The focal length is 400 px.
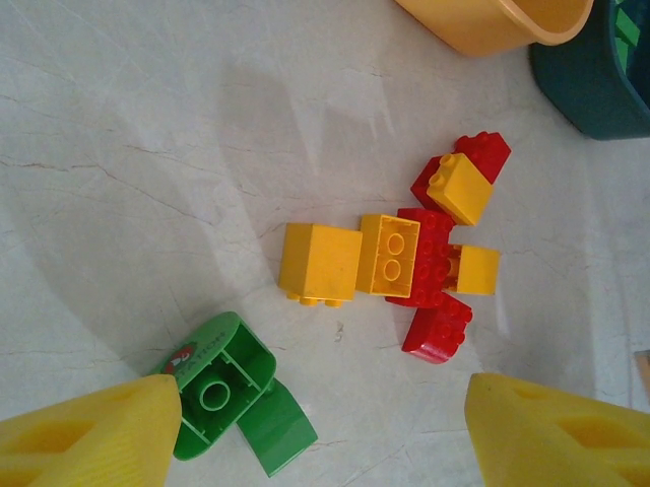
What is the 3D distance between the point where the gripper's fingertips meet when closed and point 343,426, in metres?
0.19

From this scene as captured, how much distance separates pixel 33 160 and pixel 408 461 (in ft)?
0.97

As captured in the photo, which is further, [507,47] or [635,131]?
[635,131]

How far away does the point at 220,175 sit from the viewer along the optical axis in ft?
0.69

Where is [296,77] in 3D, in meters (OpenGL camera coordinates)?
(-0.013, 0.096, -0.227)

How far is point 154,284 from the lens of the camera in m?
0.20

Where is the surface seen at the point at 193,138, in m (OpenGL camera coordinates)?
(-0.064, 0.054, -0.201)

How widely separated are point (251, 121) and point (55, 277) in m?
0.12

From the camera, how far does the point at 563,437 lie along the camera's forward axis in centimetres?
6.2

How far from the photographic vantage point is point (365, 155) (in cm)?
25.4

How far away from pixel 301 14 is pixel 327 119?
0.196ft

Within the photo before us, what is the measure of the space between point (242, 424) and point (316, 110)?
179 mm

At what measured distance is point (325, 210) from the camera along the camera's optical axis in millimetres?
242

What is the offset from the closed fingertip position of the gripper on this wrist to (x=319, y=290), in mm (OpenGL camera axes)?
(-1, 11, -114)

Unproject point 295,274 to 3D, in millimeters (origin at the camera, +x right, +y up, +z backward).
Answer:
(-13, -16, -214)

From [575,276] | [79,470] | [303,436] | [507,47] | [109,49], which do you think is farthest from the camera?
[575,276]

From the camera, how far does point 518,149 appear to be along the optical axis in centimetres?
33.0

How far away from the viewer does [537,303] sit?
1.167 ft

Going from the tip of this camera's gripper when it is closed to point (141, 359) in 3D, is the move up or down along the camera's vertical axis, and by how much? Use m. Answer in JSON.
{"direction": "down", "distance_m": 0.021}

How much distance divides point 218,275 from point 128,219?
0.05 m

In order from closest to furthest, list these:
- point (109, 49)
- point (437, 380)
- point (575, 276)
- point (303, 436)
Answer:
1. point (109, 49)
2. point (303, 436)
3. point (437, 380)
4. point (575, 276)

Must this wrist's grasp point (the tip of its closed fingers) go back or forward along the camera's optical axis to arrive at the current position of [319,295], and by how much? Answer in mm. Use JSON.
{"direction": "forward", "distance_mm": 114}

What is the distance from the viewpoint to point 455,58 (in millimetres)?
288

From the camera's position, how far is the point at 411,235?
0.25 metres

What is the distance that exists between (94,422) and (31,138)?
0.15 meters

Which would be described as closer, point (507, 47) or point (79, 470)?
point (79, 470)

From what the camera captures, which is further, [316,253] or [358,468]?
[358,468]
